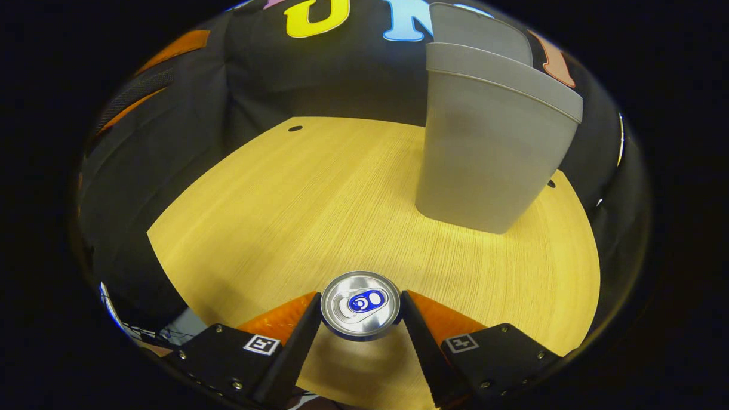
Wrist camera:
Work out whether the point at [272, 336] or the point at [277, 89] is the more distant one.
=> The point at [277, 89].
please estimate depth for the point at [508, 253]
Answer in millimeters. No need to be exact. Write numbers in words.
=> Two hundred thirty-one millimetres.
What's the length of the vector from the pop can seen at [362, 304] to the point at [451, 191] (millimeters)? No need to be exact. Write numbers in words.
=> Two hundred one millimetres.
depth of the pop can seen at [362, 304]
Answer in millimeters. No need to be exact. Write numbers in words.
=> One hundred twenty millimetres.
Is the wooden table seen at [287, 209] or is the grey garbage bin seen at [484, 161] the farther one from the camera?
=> The wooden table.
